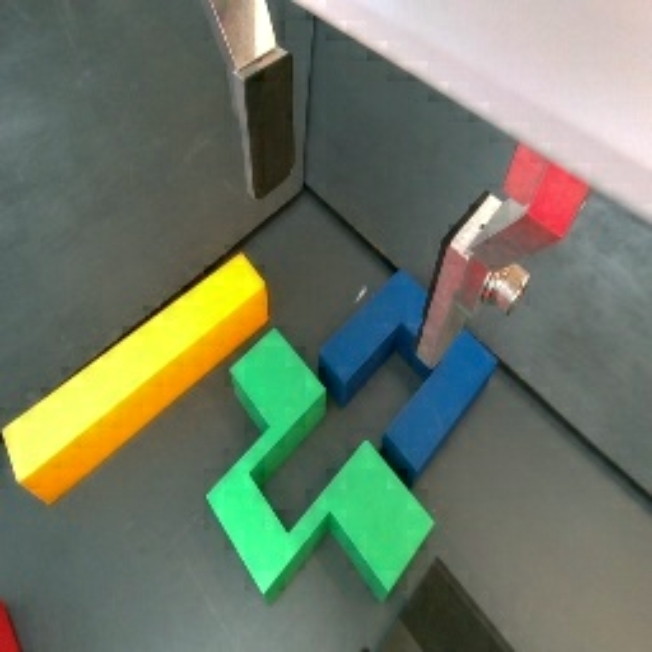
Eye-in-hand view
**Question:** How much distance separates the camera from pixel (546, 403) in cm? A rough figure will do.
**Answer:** Judging by eye, pixel (546, 403) is 33 cm from the camera.

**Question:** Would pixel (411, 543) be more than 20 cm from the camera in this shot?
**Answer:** yes

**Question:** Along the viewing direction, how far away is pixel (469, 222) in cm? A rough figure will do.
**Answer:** Pixel (469, 222) is at a depth of 11 cm.

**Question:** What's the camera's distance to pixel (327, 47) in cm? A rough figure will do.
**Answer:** From the viewpoint of this photo, pixel (327, 47) is 43 cm away.

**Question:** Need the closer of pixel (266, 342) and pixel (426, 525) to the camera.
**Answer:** When pixel (266, 342) and pixel (426, 525) are compared by distance to the camera, the closer is pixel (426, 525).

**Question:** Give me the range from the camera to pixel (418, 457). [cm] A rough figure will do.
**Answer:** The estimated depth of pixel (418, 457) from the camera is 27 cm.

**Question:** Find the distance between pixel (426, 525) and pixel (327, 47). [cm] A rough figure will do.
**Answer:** The distance of pixel (426, 525) from pixel (327, 47) is about 37 cm.

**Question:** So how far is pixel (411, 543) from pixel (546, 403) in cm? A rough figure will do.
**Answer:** A string stretched from pixel (411, 543) to pixel (546, 403) would measure 16 cm.

